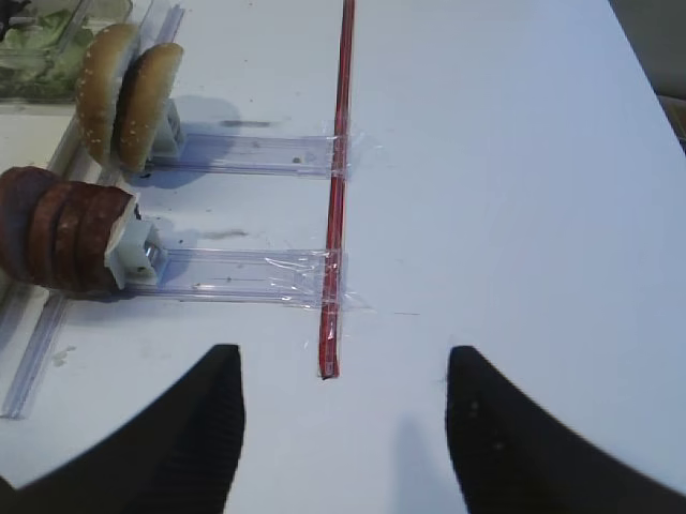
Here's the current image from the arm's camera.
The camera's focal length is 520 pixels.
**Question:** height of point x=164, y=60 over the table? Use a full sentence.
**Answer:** Measured up from the table, point x=164, y=60 is at 8.4 cm.

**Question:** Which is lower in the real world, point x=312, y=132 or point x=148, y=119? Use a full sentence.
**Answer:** Of point x=312, y=132 and point x=148, y=119, point x=312, y=132 is lower.

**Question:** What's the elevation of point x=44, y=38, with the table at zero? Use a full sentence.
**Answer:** Relative to the table, the height of point x=44, y=38 is 4.0 cm.

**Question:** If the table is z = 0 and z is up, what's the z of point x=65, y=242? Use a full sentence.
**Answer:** Measured up from the table, point x=65, y=242 is at 5.4 cm.

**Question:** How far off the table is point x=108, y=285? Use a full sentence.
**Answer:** Point x=108, y=285 is 2.3 cm above the table.

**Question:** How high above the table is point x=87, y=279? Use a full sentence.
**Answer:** Point x=87, y=279 is 3.3 cm above the table.

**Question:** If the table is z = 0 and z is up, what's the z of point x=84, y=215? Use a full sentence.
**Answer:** Point x=84, y=215 is 5.8 cm above the table.

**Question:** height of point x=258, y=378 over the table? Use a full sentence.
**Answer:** Measured up from the table, point x=258, y=378 is at 0.0 cm.

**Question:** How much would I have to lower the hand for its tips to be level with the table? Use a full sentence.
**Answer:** The tool tip's height over the table is 17.0 cm.

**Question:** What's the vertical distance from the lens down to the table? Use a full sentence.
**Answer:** The lens's height over the table is 28.5 cm.

